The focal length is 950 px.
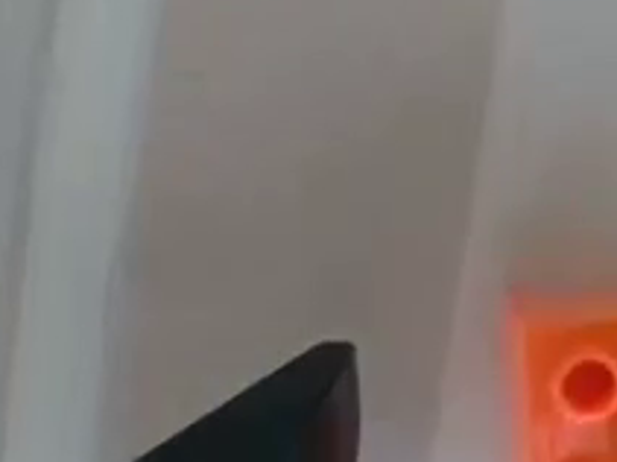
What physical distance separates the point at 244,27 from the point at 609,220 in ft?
0.20

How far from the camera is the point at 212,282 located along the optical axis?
143 mm

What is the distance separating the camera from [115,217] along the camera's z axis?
14.3 cm

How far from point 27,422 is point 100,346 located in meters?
0.01

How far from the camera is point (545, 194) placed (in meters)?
0.14

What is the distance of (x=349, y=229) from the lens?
0.463 feet

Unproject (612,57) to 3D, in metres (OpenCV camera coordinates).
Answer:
(0.045, -0.026, 0.136)

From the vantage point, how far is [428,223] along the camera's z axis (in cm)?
14.0

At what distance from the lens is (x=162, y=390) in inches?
5.71

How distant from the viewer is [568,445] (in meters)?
0.12

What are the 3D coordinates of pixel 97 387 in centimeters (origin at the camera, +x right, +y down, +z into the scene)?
(-3.0, 2.3, 14.6)

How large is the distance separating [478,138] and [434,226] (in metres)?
0.01

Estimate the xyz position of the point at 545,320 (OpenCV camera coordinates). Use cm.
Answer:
(3.2, 1.2, 12.5)

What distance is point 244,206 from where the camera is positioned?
0.14 m

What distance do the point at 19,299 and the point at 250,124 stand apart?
0.136ft

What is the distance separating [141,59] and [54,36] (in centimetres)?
1.2

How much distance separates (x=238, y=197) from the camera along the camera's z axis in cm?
14.2
